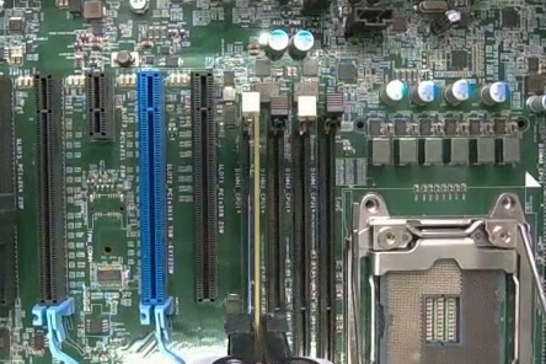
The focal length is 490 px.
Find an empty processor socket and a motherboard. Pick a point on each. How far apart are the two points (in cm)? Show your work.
Empty processor socket: at (442, 305), depth ~ 19.7 cm
Motherboard: at (97, 26), depth ~ 19.5 cm
Gap across the image ~ 18.0 cm
Depth gap = 19.7 - 19.5 = 0.2 cm
Straight-line distance = sqrt(gap across the image**2 + depth gap**2) = sqrt(18.0**2 + 0.2**2) = 18.0 cm
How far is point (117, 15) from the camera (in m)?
0.195
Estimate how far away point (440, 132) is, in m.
0.196
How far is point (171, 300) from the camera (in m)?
0.195
